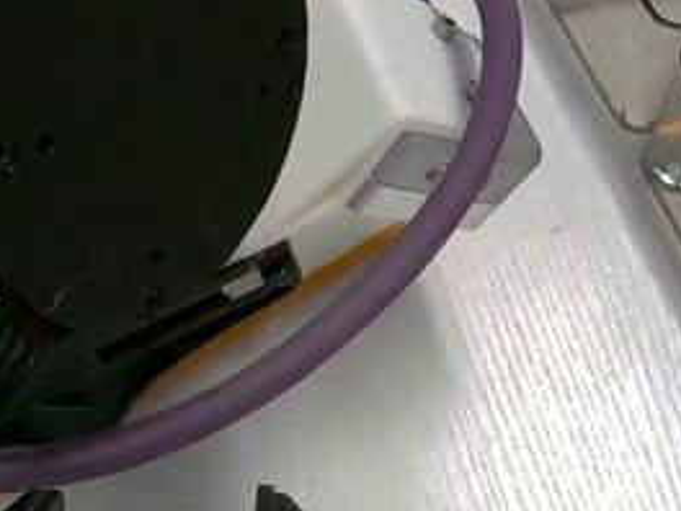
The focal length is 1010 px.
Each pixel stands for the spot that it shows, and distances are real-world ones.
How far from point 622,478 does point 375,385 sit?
0.078 meters

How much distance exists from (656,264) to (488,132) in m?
0.143

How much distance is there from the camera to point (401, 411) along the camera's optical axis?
316mm

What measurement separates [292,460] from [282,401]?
2.0 centimetres

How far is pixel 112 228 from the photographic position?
12.1cm

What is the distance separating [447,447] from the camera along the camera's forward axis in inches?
12.24

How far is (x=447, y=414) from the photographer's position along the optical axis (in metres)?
0.315

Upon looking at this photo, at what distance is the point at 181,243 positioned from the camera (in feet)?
0.434

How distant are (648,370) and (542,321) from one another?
0.034m

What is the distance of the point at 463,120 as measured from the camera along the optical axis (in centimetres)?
20.9

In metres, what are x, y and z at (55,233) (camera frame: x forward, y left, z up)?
(0.114, 0.033, 0.003)

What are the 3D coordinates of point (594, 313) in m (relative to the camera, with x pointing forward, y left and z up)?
(0.323, -0.077, -0.019)

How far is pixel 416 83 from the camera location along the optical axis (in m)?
0.202

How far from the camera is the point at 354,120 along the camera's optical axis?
19.5cm

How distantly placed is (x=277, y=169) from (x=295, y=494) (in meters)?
0.187

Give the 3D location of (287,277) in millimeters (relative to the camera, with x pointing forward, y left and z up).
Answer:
(245, 13, -6)

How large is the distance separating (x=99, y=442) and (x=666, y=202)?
225 millimetres

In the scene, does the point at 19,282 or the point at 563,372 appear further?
the point at 563,372

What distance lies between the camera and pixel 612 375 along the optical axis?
31.5 centimetres

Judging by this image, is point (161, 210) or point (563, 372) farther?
point (563, 372)
